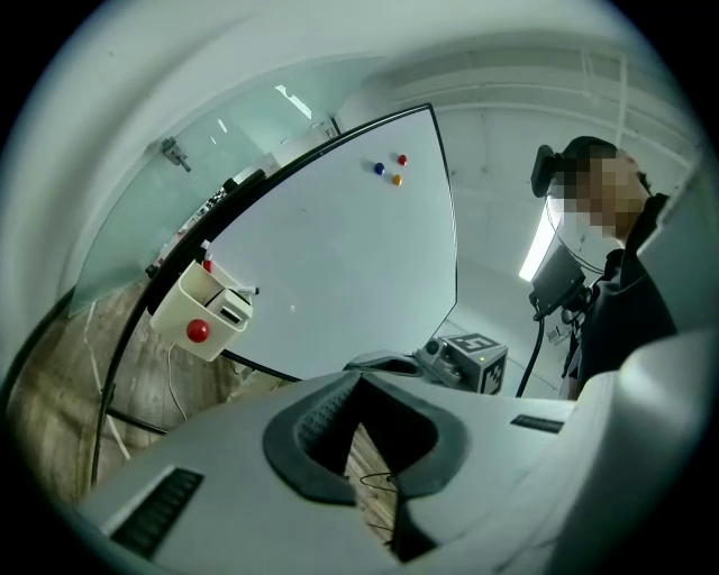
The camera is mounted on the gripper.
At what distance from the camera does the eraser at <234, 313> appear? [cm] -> 20.5 centimeters
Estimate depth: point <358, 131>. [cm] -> 29.3 centimeters
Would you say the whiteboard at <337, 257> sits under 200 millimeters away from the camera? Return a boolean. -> False
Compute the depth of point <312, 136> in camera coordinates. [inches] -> 99.0 inches
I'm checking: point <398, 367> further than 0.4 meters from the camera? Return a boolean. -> False
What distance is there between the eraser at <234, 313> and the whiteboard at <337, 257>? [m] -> 0.249 meters
